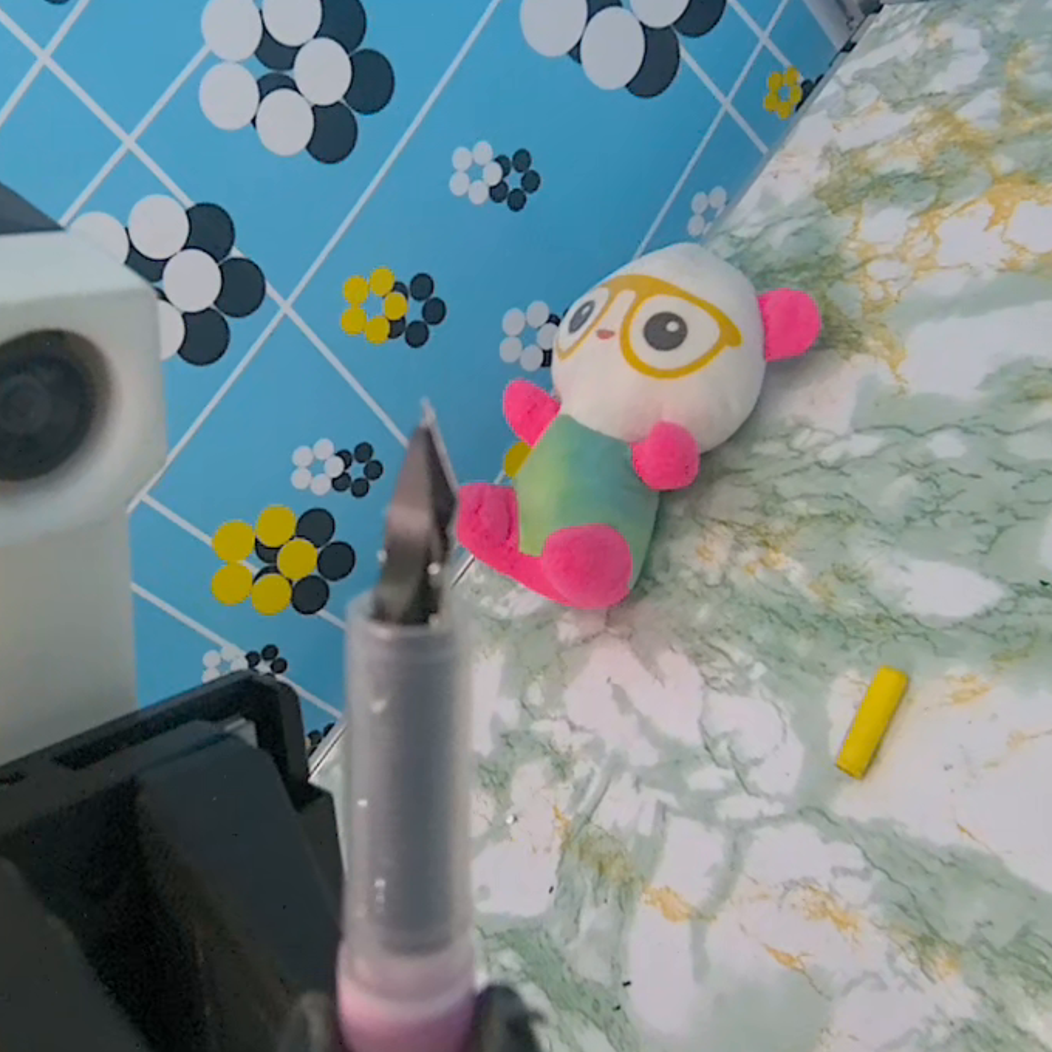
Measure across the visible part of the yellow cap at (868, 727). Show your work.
Physical span ≈ 4.2 cm
Edges: (847, 773), (897, 668)
Apparent span = sqrt((897 - 847)^2 + (773 - 668)^2) = 116 px
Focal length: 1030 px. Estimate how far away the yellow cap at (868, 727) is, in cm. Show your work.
Depth = focal length * physical span / apparent span = 1030 * 4.2 / 116 = 37.3 cm
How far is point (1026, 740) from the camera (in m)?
0.360
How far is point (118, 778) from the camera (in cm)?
14.9
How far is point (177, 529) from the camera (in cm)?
67.1
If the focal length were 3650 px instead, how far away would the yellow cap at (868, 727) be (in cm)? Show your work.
Depth = focal length * physical span / apparent span = 3650 * 4.2 / 116 = 132.2 cm
